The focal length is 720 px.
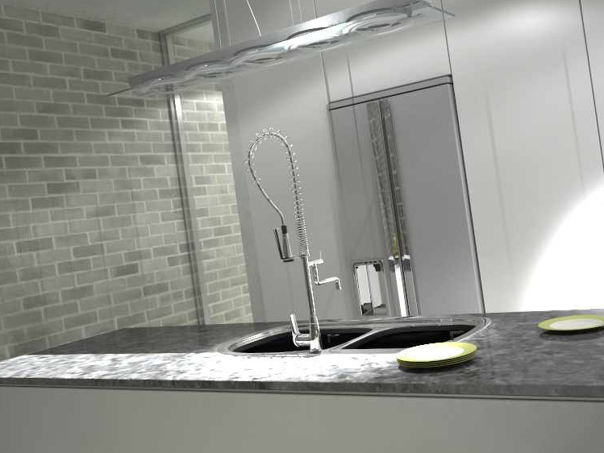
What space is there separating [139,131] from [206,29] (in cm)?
92

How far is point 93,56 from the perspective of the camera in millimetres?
5090

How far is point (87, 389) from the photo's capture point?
2459mm

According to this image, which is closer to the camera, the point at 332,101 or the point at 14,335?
the point at 332,101

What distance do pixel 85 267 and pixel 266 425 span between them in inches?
124

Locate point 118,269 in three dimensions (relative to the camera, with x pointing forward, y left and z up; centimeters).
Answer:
(509, 128, -30)

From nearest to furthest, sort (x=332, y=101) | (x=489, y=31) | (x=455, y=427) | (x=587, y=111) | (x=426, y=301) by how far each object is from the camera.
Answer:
(x=455, y=427)
(x=587, y=111)
(x=489, y=31)
(x=426, y=301)
(x=332, y=101)

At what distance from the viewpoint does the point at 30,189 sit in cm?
459

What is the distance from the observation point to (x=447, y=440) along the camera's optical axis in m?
1.71

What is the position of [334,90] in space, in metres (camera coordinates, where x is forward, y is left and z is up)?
(4.01, -0.18, 0.77)

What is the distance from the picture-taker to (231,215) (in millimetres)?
5383

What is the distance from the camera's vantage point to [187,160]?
558 centimetres

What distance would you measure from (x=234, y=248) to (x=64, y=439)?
2.91 m

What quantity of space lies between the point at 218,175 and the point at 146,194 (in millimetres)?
545

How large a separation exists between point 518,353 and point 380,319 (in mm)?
927

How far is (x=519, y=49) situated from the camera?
3.39 m

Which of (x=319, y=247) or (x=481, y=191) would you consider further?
(x=319, y=247)

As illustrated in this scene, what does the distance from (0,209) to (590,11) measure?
3.48m

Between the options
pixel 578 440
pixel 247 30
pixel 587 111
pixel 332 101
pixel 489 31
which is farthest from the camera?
pixel 247 30

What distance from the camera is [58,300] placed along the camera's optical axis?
468cm

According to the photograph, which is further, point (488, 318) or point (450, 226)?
point (450, 226)

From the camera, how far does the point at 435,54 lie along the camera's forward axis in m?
3.64

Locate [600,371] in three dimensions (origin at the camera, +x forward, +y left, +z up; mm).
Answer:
(1600, -676, -328)
